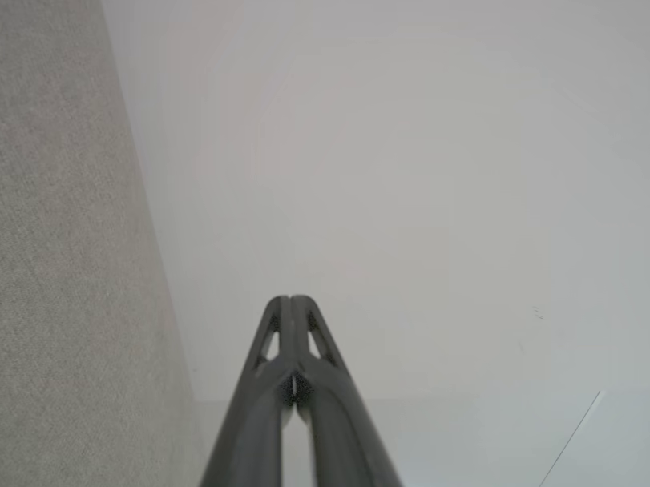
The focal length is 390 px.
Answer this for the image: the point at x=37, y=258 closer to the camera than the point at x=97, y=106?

Yes

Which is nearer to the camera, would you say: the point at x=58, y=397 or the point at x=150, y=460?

The point at x=58, y=397

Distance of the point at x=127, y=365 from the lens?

315 millimetres

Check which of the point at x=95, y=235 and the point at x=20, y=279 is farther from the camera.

The point at x=95, y=235

